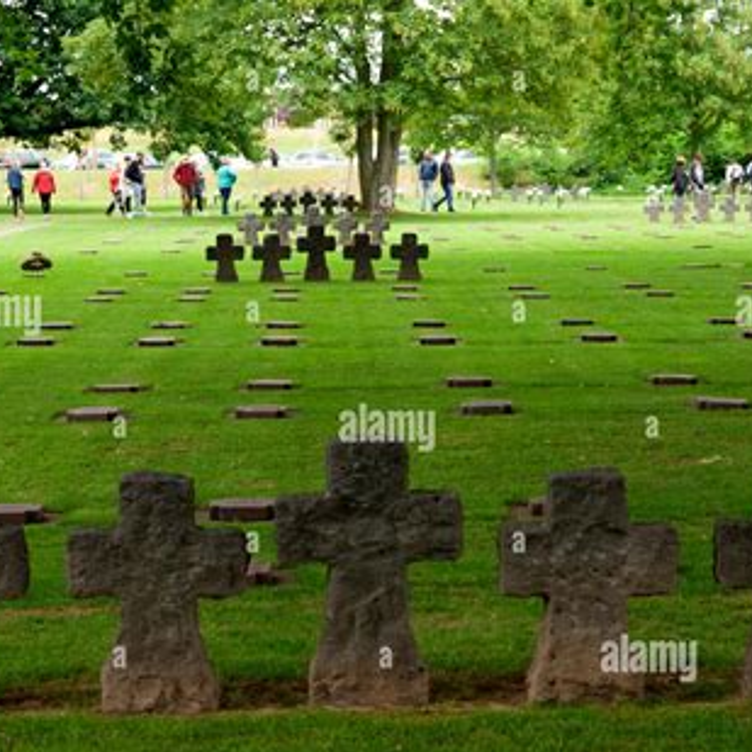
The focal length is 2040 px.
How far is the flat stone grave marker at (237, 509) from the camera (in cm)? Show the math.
Edges: (207, 510), (275, 510)
Actual span parallel to the image plane ≈ 31.7 cm
Span in the image = 275 - 207 = 68 px
Depth = focal length × actual span / span in the image = 2040 × 31.7 / 68 = 951.0 cm
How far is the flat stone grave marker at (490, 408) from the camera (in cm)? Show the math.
Edges: (459, 408), (515, 408)
Actual span parallel to the image plane ≈ 37.2 cm
Span in the image = 515 - 459 = 56 px
Depth = focal length × actual span / span in the image = 2040 × 37.2 / 56 = 1355.1 cm
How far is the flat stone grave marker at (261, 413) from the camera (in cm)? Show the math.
Edges: (231, 412), (291, 412)
Actual span parallel to the image plane ≈ 39.5 cm
Span in the image = 291 - 231 = 60 px
Depth = focal length × actual span / span in the image = 2040 × 39.5 / 60 = 1343.0 cm
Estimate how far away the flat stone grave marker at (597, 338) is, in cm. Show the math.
Edges: (580, 338), (619, 338)
Actual span parallel to the image plane ≈ 36.2 cm
Span in the image = 619 - 580 = 39 px
Depth = focal length × actual span / span in the image = 2040 × 36.2 / 39 = 1893.5 cm
